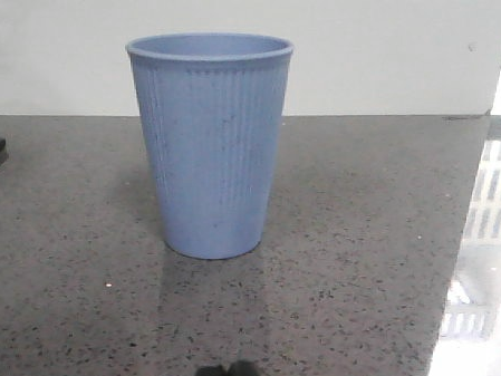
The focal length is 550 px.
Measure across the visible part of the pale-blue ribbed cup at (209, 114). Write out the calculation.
Actual size ≈ 12.4 cm
Edges: (209, 32), (209, 259)
Size in the image = 259 − 32 = 227 px
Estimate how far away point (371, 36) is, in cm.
53.2
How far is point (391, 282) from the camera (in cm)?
28.1
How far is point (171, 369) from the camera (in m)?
0.22
